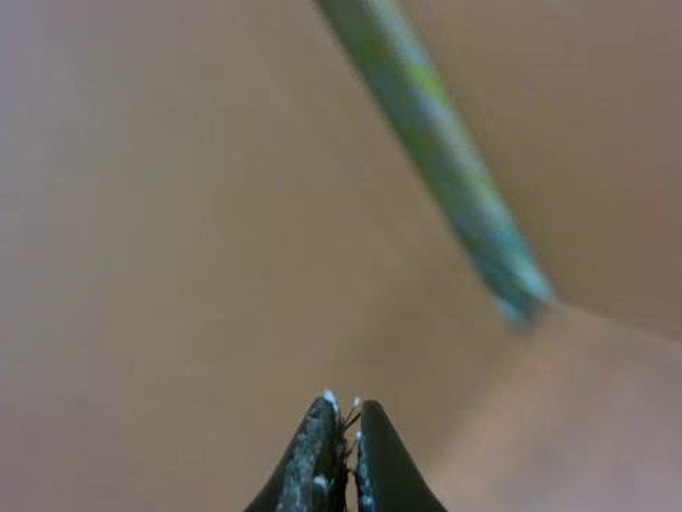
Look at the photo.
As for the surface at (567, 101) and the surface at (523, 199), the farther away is the surface at (523, 199).
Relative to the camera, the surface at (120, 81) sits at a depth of 0.333 metres.
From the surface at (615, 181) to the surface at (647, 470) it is 0.281 metres.
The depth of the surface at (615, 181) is 0.376 metres.
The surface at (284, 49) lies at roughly 0.379 metres from the camera.
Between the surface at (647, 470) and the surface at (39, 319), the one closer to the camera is the surface at (39, 319).
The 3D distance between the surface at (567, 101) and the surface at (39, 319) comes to 0.423 metres.
